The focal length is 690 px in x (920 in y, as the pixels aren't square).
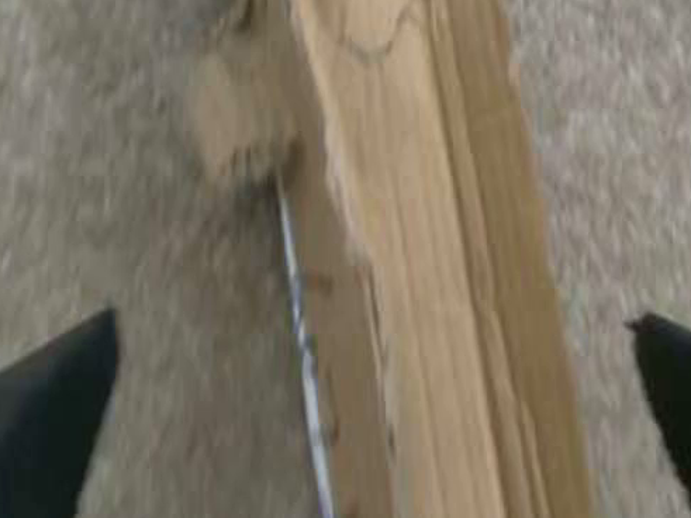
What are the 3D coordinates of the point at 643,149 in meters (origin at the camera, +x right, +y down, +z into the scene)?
(0.079, -0.021, 0.186)

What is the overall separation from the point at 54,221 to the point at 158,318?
34mm

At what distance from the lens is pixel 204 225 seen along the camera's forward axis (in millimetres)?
177

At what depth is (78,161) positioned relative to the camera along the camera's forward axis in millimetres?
178

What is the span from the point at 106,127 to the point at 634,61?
14.2 cm

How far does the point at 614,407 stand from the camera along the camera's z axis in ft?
0.575

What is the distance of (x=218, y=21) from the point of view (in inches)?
7.31

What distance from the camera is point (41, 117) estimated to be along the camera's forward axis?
0.587ft

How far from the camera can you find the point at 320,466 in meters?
0.168

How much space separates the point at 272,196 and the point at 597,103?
89mm

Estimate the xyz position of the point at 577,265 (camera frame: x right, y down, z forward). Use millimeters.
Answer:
(60, 1, 180)

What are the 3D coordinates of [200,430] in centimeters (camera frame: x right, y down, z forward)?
(-3.7, 3.3, 16.9)

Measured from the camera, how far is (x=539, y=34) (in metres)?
0.190

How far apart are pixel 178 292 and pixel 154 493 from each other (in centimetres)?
3.9

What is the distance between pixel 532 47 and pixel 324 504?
107mm

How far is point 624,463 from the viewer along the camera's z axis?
6.81 inches

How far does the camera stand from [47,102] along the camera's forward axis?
18.0 cm

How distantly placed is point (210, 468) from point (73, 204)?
0.063 metres
